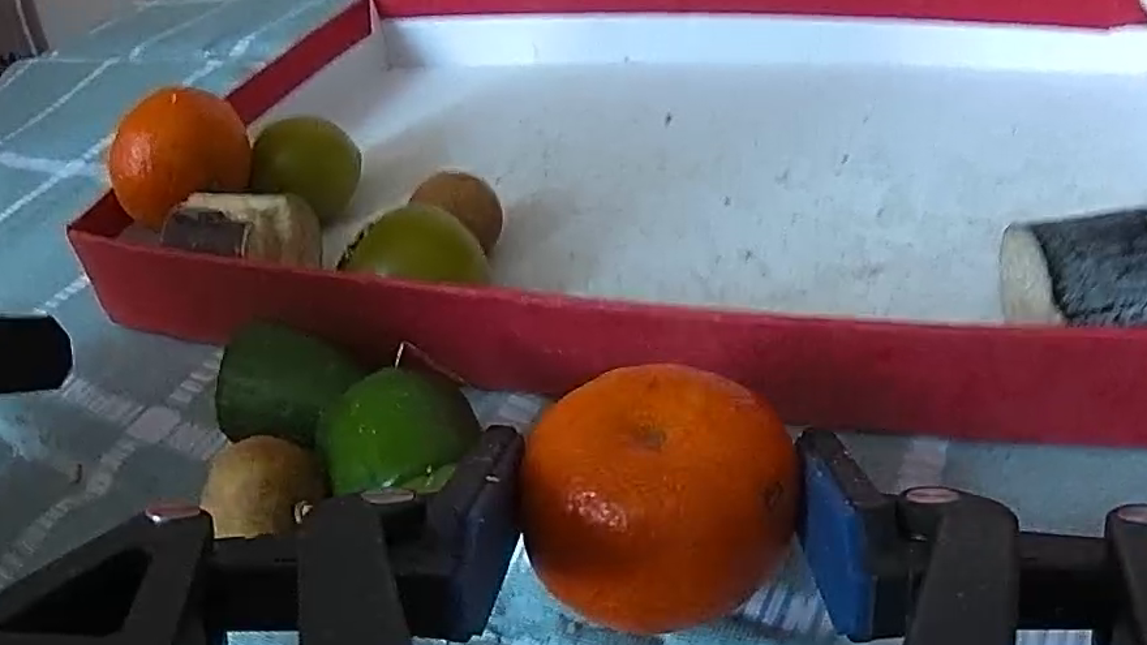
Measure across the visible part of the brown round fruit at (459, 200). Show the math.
Actual size: about 2.4 cm
Opposite edges: (425, 179), (502, 228)
Size in the image = sqrt((502 - 425)^2 + (228 - 179)^2) = 91 px
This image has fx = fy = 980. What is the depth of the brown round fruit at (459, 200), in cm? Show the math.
Depth = focal length * actual size / size in the image = 980 * 2.4 / 91 = 25.8 cm
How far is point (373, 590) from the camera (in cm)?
7.5
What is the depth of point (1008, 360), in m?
0.171
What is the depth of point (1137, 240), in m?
0.183
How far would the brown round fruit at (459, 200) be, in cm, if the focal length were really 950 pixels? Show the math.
Depth = focal length * actual size / size in the image = 950 * 2.4 / 91 = 25.1 cm
